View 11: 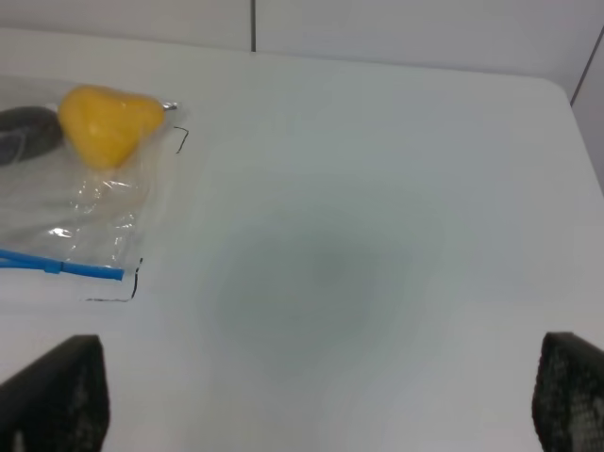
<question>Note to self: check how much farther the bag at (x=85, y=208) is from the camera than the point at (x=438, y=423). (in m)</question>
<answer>0.13 meters</answer>
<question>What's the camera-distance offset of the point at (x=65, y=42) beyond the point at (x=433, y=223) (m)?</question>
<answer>0.21 meters</answer>
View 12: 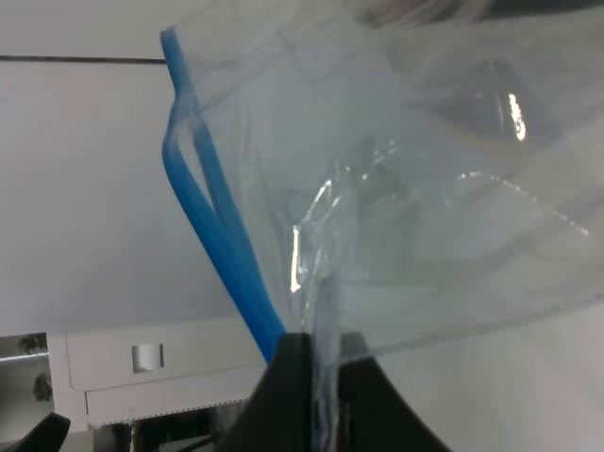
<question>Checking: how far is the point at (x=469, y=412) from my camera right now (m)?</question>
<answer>0.33 meters</answer>
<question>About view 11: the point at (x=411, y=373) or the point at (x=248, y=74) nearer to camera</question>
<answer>The point at (x=411, y=373)</answer>
